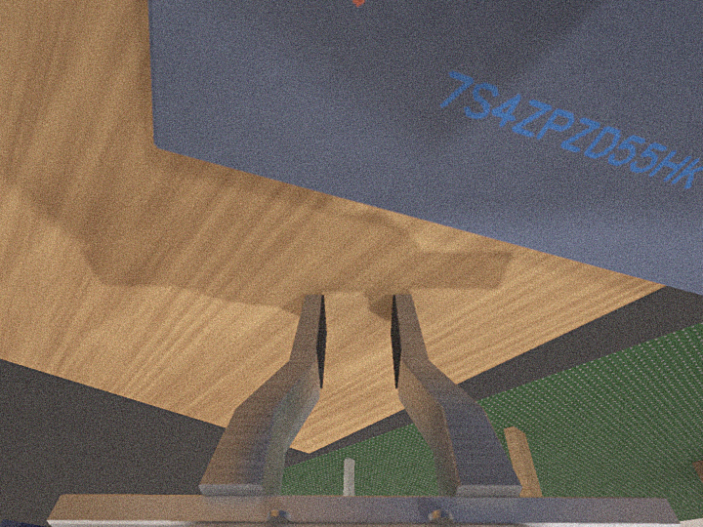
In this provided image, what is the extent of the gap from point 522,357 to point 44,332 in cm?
20.3

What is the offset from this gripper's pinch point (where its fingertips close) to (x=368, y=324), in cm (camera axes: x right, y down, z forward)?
(0.4, 0.5, 1.1)

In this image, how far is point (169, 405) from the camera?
0.214 metres

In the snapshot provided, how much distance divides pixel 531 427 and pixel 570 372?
1.807ft

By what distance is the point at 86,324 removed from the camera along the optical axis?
0.163m

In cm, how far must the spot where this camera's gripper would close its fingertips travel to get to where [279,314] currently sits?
3.1

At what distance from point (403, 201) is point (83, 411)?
0.229 meters

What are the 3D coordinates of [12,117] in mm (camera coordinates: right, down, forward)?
(-85, -36, 101)

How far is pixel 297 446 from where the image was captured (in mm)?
251

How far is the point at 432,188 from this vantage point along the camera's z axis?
0.317 feet

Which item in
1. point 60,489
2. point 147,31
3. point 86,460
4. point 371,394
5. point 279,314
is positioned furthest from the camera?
point 60,489

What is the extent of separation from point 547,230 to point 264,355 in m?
0.124

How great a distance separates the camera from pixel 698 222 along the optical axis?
10.2 centimetres

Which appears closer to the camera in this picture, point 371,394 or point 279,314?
point 279,314

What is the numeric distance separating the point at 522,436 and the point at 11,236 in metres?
2.326

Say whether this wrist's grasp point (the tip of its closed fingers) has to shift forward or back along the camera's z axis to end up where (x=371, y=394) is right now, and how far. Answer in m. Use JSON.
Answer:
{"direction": "forward", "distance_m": 0.053}

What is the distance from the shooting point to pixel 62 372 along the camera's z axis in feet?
0.628

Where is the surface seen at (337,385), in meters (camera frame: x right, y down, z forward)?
(-0.007, 0.059, 0.195)

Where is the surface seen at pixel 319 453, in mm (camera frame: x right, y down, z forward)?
(-21, 124, 264)

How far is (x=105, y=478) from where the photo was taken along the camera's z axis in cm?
31.3

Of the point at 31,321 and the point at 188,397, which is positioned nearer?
the point at 31,321

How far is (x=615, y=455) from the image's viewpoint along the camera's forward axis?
7.467ft

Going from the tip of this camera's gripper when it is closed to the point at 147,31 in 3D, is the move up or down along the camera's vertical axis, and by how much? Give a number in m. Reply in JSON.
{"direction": "up", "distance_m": 0.068}

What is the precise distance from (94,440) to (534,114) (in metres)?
0.303

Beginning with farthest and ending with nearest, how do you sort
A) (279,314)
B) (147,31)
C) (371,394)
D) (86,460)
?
1. (86,460)
2. (371,394)
3. (279,314)
4. (147,31)

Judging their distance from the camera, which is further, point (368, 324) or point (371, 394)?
point (371, 394)

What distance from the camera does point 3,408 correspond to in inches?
8.92
